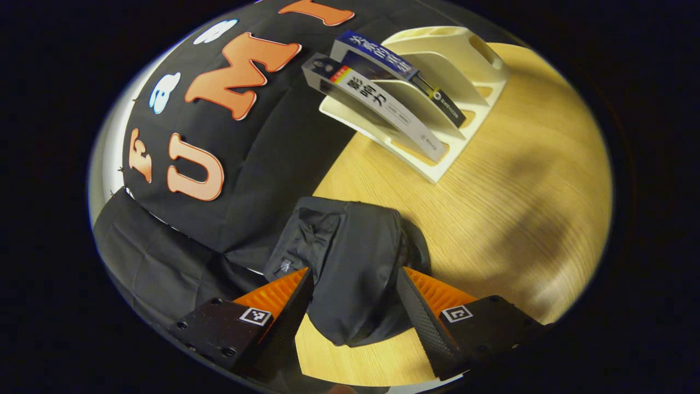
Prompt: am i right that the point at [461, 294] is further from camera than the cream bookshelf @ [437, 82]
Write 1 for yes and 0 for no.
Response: 0

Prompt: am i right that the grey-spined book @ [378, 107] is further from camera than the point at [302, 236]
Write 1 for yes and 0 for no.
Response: 0

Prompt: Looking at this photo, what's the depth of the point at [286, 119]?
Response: around 52.6 centimetres

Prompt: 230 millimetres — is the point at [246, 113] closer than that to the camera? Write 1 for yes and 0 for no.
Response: 0

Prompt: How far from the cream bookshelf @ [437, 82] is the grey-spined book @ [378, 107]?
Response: around 15.1 centimetres

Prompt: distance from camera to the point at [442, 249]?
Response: around 18.8 centimetres

